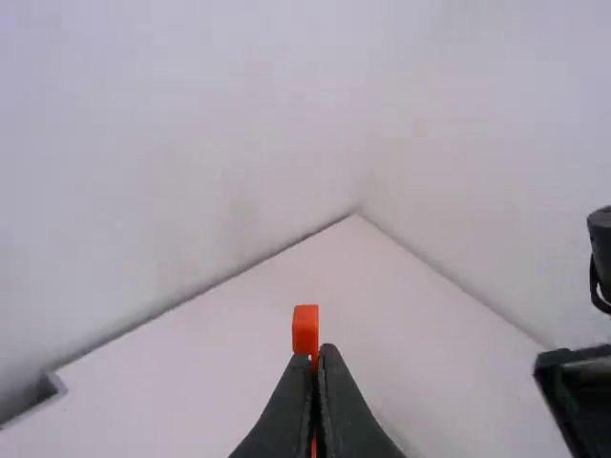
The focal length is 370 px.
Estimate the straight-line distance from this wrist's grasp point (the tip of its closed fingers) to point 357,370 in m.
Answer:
0.519

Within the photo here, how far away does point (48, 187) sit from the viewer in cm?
30.2

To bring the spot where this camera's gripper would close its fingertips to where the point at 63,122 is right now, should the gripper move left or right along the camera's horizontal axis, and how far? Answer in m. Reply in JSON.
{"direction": "left", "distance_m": 0.192}

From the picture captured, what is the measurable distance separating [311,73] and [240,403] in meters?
0.439

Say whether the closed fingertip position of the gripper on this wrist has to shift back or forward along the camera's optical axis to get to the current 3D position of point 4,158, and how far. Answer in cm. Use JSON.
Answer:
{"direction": "forward", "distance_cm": 16.9}

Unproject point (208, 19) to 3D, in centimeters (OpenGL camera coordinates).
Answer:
(-9.4, 19.0, -32.9)

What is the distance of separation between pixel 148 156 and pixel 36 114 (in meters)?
0.109

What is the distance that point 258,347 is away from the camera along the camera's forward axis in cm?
53.9

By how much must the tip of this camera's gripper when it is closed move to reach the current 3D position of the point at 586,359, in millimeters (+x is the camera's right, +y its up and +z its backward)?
(137, -30, -91)

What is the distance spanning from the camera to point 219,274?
619 mm

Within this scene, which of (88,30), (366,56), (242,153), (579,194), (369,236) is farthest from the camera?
(369,236)

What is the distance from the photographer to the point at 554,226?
77.1 centimetres

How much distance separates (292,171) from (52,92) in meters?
0.385

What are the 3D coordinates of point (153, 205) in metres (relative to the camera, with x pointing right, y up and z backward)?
(-0.177, 0.030, -0.409)

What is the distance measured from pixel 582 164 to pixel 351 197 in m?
0.485

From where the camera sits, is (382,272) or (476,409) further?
(382,272)

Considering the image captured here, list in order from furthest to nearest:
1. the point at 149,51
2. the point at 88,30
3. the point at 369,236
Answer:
1. the point at 369,236
2. the point at 149,51
3. the point at 88,30

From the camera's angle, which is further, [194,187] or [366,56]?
[366,56]

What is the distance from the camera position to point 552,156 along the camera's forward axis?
0.742m

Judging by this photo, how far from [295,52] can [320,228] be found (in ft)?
1.602

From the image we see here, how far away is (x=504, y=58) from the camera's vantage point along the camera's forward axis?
744 mm

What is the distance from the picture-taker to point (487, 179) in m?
0.821

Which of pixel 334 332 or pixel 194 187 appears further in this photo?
pixel 334 332

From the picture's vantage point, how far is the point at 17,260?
31.7 centimetres

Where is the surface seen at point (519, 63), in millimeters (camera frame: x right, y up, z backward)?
(409, 336, -732)

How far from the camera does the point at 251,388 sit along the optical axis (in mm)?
484

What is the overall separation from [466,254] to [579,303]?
0.807 feet
